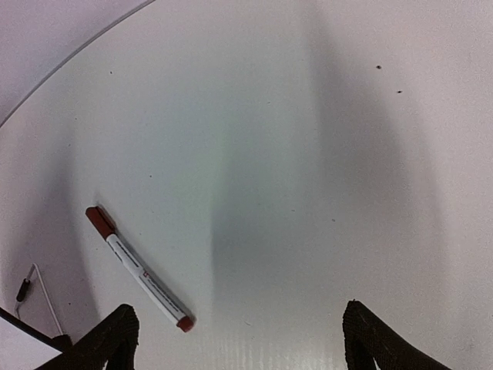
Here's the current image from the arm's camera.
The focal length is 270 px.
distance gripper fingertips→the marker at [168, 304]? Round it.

10 cm

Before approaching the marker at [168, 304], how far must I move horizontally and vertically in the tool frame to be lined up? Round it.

left 5 cm; down 6 cm

